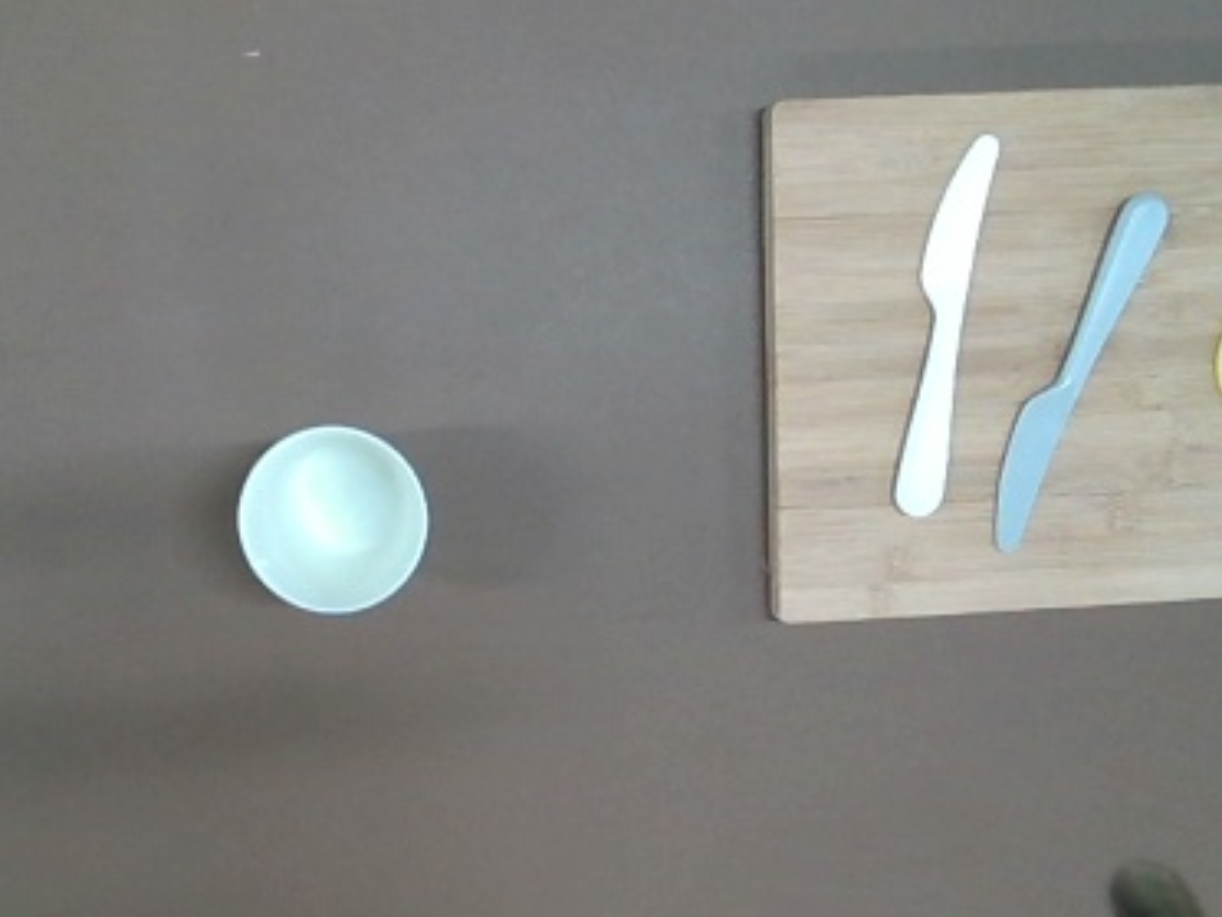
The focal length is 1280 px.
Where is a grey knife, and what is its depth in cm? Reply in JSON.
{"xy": [1138, 228], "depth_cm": 57.9}
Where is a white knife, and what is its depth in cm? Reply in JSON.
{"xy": [954, 228], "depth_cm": 57.4}
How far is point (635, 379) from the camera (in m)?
0.59
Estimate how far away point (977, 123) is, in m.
0.57
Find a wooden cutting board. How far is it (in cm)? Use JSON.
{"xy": [1174, 497], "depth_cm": 60.3}
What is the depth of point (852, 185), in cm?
57.0
